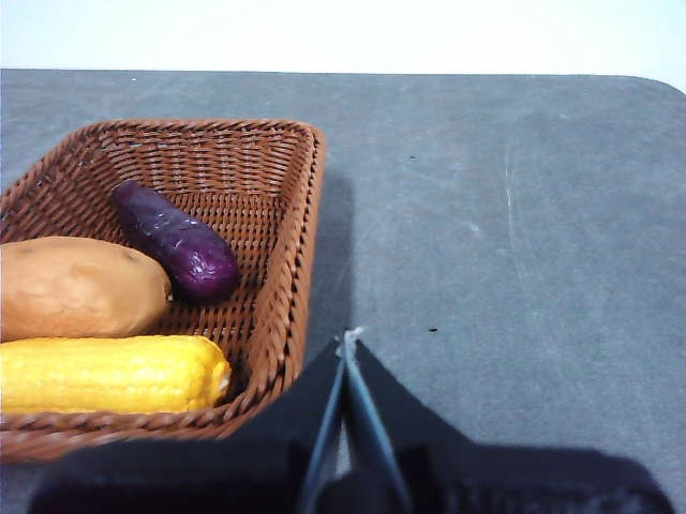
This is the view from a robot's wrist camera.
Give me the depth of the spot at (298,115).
Roughly 57 cm.
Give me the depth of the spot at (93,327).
Roughly 23 cm.
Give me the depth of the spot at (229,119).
Roughly 39 cm.
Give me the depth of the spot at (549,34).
Roughly 67 cm.
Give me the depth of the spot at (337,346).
Roughly 12 cm.
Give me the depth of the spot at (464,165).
Roughly 47 cm.
